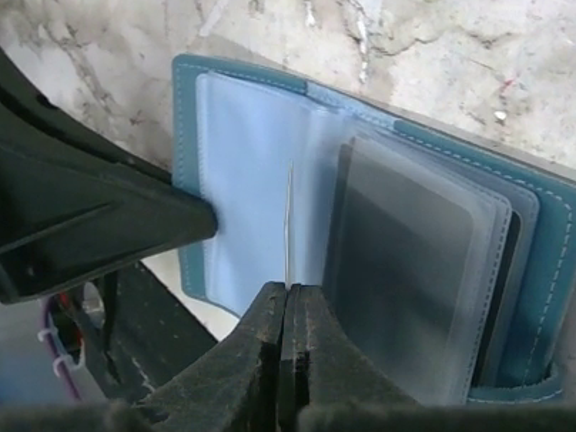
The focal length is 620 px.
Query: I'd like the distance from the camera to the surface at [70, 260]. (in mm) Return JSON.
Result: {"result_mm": 244}
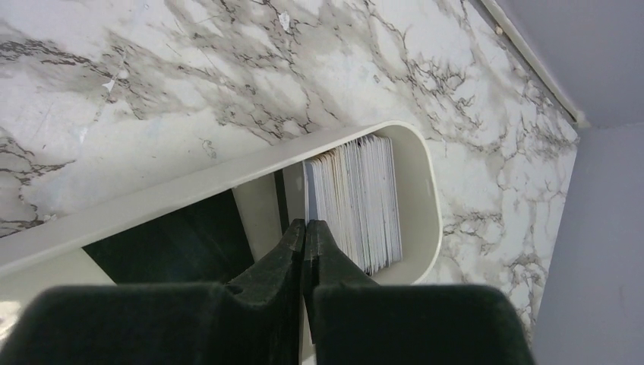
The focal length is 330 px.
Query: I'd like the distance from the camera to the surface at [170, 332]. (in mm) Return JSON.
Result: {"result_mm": 31}
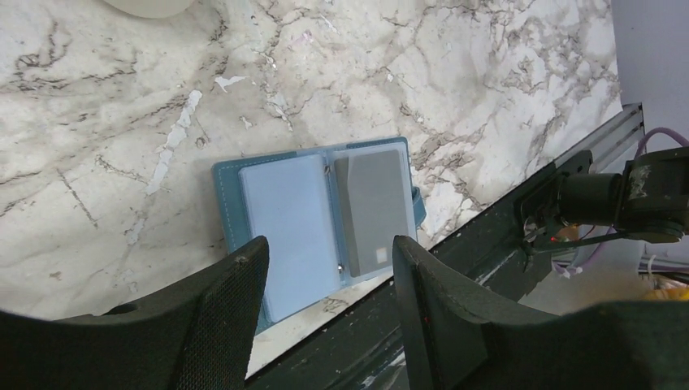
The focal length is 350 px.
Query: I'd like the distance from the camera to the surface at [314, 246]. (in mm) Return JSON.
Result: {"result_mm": 230}
